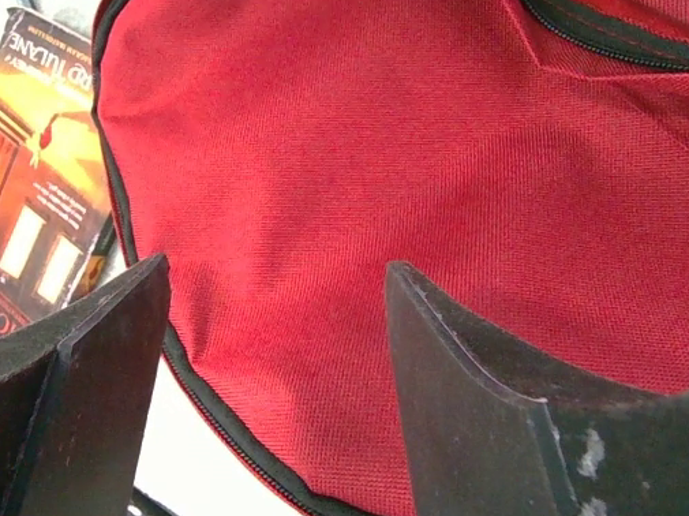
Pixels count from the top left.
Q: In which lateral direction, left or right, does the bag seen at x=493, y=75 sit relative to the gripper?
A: right
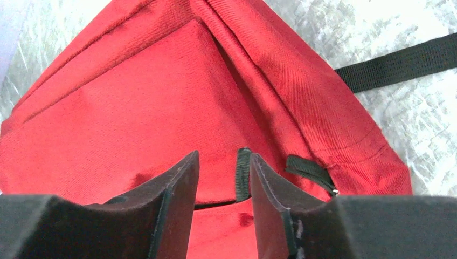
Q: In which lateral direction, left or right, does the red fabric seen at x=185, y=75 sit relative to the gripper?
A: left
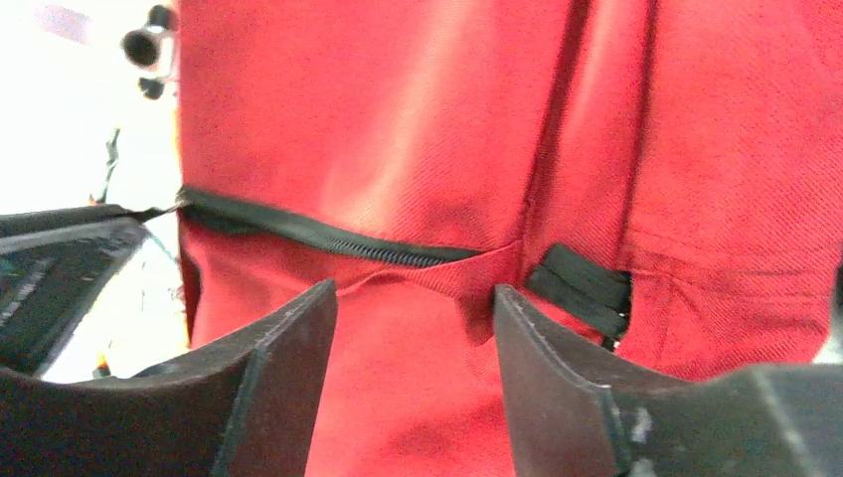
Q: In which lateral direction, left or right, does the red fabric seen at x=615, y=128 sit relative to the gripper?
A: right
